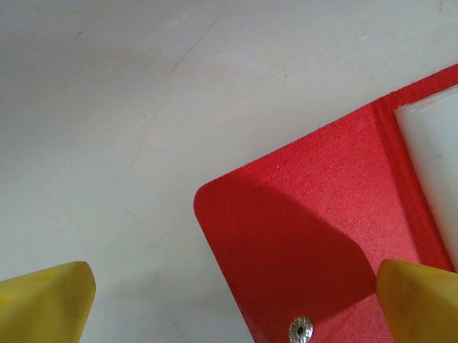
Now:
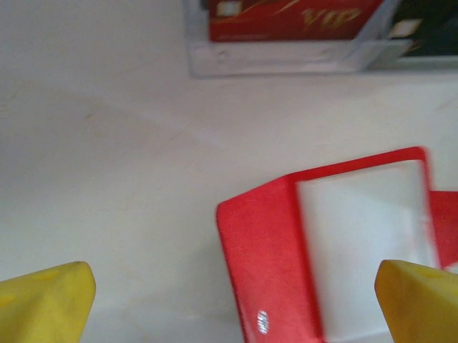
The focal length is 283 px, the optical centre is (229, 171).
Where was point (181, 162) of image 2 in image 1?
[207, 86]
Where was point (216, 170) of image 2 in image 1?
[259, 94]
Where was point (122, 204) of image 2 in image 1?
[133, 151]
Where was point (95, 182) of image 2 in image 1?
[99, 124]
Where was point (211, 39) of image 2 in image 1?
out of view
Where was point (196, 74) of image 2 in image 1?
out of view
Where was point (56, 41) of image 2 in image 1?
out of view
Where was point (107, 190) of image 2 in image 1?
[114, 134]
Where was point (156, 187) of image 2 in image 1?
[175, 126]
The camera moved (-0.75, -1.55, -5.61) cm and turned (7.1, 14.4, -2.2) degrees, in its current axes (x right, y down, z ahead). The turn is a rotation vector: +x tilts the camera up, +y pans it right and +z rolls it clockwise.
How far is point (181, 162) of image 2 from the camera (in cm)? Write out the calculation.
Same point in image 1: (207, 86)
Lens distortion: small
Corrected for the turn = (207, 86) rotated by (-7.1, -14.4, 2.2) degrees = (137, 118)
Shift in x = 137 - 181 = -44 px
Pixels from centre = 137 - 229 = -92 px
Depth = (focal length * move right - pixels from centre * move ahead) / shift = (283 * (-0.75) - (-92) * (-5.61)) / (-44) = (-212.25 - 516.12) / (-44) = -728.37 / (-44) = 16.6 cm
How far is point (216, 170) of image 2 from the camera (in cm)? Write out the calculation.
Same point in image 1: (259, 94)
Lens distortion: small
Corrected for the turn = (259, 94) rotated by (-7.1, -14.4, 2.2) degrees = (190, 130)
Shift in y = 130 - 170 = -40 px
Pixels from centre = 130 - 171 = -41 px
Depth = (focal length * move down - pixels from centre * move ahead) / shift = (283 * (-1.55) - (-41) * (-5.61)) / (-40) = (-438.65 - 230.01) / (-40) = -668.66 / (-40) = 16.7 cm
